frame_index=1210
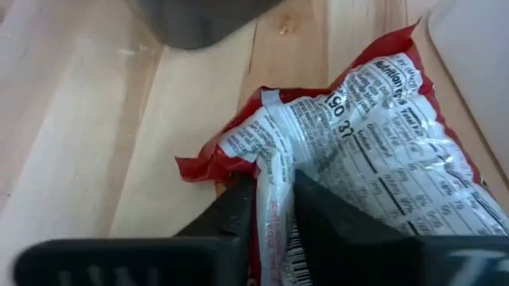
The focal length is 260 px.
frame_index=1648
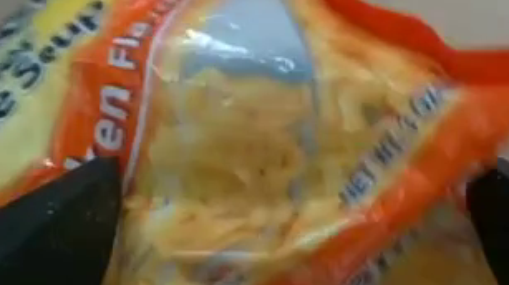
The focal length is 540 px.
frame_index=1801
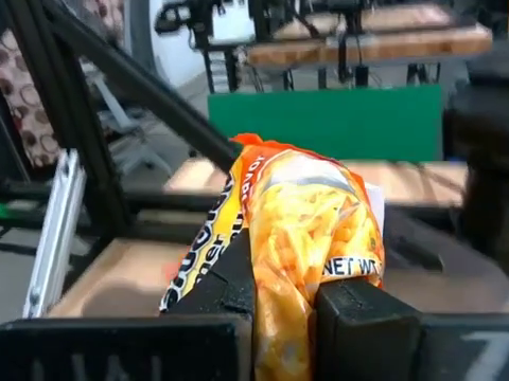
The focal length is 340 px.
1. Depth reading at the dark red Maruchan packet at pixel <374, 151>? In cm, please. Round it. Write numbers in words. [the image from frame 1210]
Nine centimetres
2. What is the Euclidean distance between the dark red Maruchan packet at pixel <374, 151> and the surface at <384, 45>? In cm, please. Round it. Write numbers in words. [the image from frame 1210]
Five centimetres
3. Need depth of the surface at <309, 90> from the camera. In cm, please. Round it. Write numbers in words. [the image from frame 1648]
Ten centimetres
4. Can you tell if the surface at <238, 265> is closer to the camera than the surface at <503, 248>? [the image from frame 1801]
Yes
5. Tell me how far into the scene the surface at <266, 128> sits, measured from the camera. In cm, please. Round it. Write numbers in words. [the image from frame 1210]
Ten centimetres
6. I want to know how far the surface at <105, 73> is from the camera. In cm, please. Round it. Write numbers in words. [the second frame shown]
Ten centimetres
